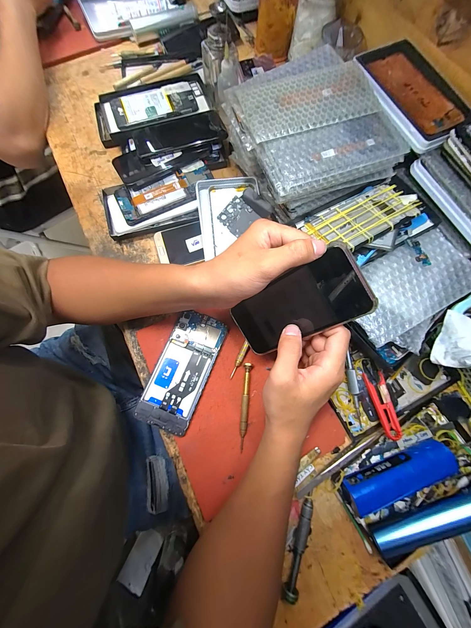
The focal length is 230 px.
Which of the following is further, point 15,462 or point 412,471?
point 412,471

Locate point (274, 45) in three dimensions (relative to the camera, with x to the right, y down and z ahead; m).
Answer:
(0.078, -0.532, 0.462)

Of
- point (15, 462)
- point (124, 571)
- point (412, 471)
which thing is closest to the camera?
point (15, 462)

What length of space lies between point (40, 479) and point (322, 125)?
1.593 ft

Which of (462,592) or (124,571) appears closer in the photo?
(462,592)

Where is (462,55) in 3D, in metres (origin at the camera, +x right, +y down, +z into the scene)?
(0.295, -0.336, 0.303)

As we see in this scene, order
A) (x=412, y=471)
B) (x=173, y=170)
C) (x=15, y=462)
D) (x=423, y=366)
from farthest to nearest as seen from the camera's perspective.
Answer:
(x=173, y=170), (x=423, y=366), (x=412, y=471), (x=15, y=462)

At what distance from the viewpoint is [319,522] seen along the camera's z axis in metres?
0.28

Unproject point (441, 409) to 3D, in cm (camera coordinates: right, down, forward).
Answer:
(27.4, 12.7, 31.0)

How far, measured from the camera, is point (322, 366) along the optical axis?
232mm

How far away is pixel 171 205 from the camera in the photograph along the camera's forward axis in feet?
1.24

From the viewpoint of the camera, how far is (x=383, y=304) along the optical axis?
0.29 metres

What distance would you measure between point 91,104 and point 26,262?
0.39m

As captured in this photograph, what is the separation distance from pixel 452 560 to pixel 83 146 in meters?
0.89

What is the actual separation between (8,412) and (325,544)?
378 millimetres

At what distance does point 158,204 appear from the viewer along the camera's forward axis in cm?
37.4

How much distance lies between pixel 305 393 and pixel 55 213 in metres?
0.82

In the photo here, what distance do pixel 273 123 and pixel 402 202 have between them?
0.20 meters

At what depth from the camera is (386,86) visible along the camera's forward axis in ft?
1.08

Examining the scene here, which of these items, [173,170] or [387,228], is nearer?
[387,228]

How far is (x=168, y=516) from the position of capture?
0.43m

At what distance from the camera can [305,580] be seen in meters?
0.27

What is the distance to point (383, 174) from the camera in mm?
318
